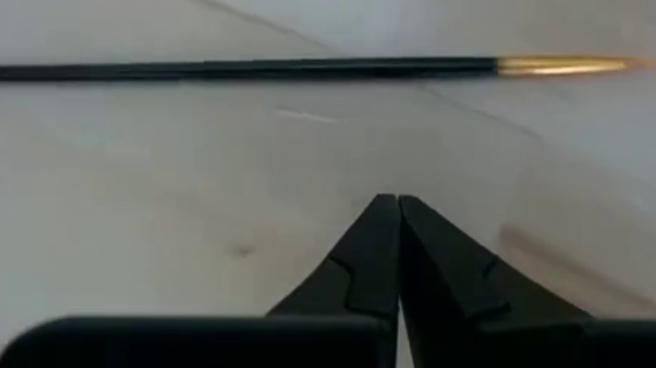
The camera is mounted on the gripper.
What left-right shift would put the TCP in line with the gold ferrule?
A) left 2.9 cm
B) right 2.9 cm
B
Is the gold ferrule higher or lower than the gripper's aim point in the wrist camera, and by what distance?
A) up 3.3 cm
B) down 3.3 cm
A
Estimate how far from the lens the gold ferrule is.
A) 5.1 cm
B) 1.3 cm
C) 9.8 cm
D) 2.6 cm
C
